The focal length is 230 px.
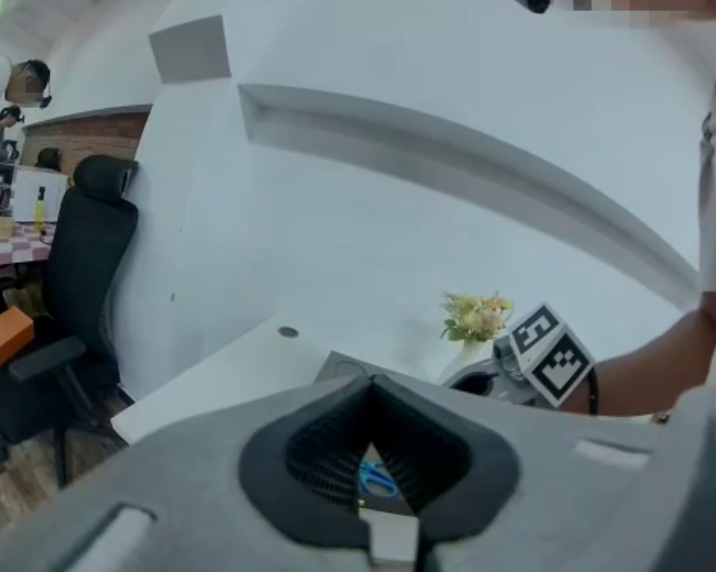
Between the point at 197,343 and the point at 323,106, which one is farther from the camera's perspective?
the point at 197,343

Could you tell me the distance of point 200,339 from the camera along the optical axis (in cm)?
88.1

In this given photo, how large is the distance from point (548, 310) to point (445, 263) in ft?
1.729

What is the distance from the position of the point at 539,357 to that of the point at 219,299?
1007 mm

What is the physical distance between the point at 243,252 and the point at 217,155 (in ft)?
1.173

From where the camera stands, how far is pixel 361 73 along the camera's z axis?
1.617 feet

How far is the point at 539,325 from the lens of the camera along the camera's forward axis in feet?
0.664

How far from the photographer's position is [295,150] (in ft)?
2.355

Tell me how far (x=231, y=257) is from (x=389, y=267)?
600 mm

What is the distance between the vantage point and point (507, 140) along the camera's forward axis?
468 mm

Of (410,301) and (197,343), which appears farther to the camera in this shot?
(197,343)

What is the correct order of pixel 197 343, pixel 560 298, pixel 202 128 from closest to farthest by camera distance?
pixel 202 128 → pixel 560 298 → pixel 197 343

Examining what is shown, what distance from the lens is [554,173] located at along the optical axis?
19.58 inches

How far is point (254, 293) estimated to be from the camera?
834 millimetres

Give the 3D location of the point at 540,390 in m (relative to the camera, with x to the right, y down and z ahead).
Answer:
(0.173, 0.105, 0.173)

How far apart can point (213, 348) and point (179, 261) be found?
1.439ft

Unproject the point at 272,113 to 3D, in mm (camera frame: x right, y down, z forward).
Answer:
(-333, -645, 702)

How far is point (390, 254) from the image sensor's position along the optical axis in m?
0.734

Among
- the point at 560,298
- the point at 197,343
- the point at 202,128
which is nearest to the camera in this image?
the point at 202,128

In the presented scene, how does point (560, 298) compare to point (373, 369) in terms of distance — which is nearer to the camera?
point (373, 369)

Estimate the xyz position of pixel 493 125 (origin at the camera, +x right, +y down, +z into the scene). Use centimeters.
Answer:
(36.1, -42.9, 46.6)

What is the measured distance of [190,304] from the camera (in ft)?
2.513

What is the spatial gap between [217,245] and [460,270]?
898mm
